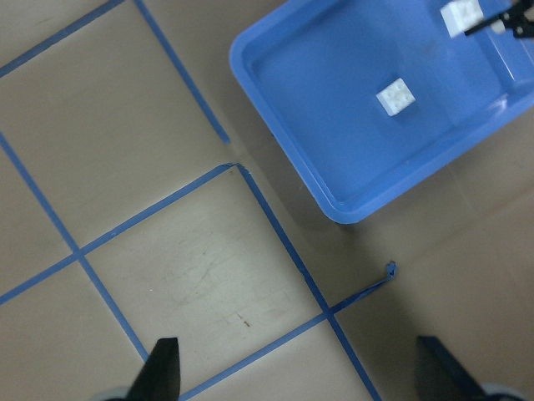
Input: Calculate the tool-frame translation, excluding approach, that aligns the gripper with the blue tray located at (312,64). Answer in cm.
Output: 4.2 to the right, 19.6 up
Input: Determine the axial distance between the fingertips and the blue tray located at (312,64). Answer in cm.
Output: 35.3
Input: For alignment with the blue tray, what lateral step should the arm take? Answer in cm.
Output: 4.2 to the right
